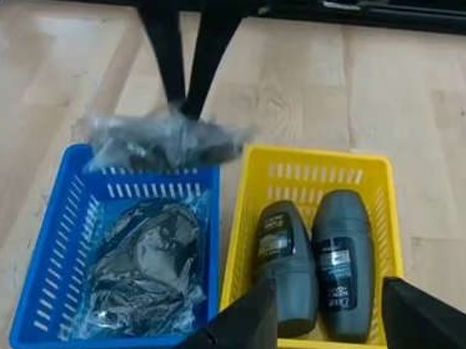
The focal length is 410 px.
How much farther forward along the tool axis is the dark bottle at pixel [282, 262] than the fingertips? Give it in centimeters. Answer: Approx. 15 centimeters.
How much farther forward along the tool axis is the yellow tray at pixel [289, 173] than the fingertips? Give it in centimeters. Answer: Approx. 22 centimeters.
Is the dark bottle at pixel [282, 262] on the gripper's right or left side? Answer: Left.
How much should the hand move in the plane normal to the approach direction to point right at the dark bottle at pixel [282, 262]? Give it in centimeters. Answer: 2 centimeters left, then 6 centimeters down.
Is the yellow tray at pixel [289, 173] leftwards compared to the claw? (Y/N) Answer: Y.
